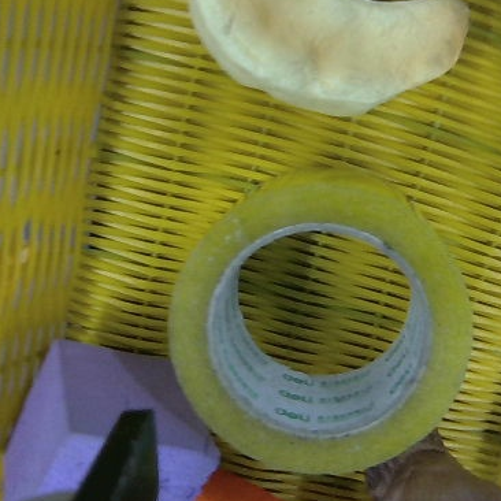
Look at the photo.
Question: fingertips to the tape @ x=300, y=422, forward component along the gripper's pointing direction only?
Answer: 7.7cm.

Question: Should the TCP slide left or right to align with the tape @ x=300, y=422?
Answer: Left.

